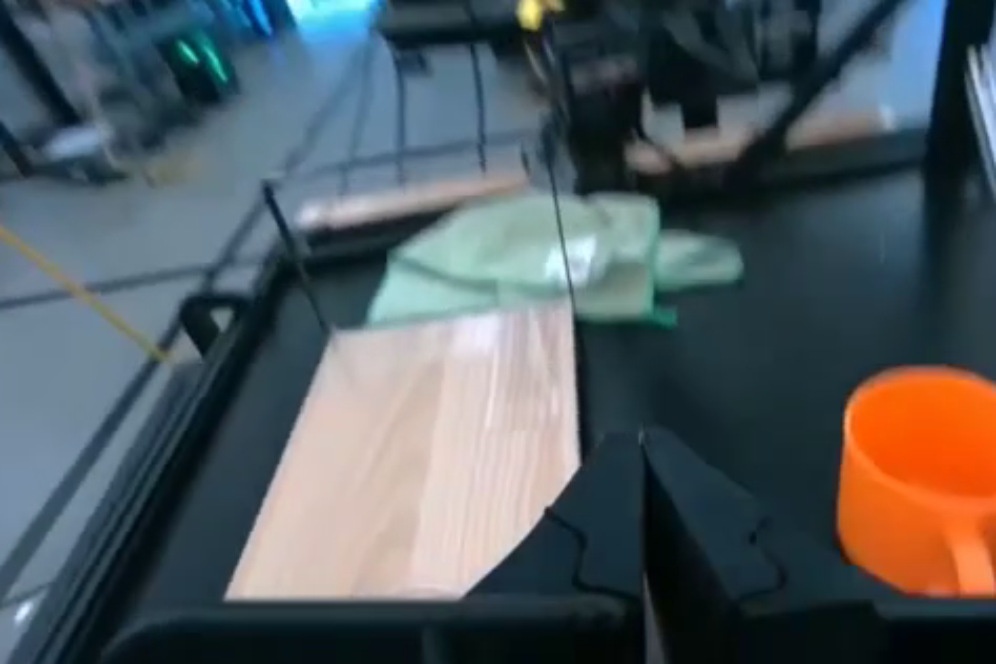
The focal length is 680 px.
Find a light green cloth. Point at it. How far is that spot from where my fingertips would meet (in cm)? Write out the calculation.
Where the fingertips would meet: at (640, 464), depth ≈ 11.0 cm
Light green cloth: at (528, 255), depth ≈ 63.3 cm
Ahead = object depth - fingertip depth = 63.3 - 11.0 = 52.3 cm
Right of the fingertips ≈ -5.5 cm
Down from the fingertips ≈ -10.3 cm
Distance = sqrt(ahead^2 + right^2 + down^2) = sqrt(52.3^2 + (-5.5)^2 + (-10.3)^2) = 53.6 cm
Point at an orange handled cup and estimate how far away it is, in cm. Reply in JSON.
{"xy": [942, 475], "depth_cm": 35.7}
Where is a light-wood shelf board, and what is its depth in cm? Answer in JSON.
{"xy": [433, 444], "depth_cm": 44.0}
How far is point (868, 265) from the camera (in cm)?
57.1
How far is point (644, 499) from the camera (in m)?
0.082
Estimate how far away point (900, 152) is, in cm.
69.7
